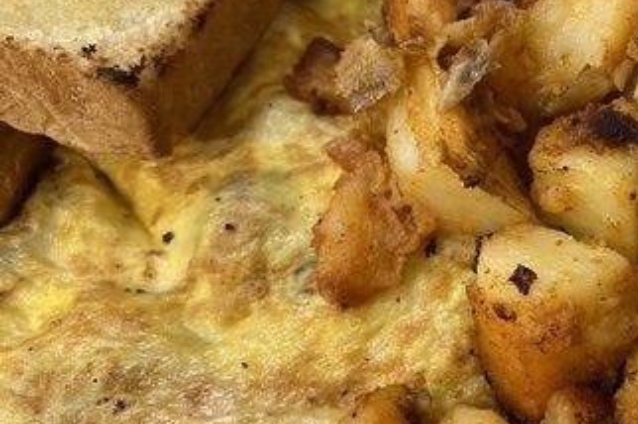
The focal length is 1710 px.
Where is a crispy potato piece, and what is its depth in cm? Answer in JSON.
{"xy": [551, 314], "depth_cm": 29.5}
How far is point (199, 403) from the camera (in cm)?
32.0
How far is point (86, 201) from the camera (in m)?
0.35
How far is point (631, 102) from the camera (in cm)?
31.7
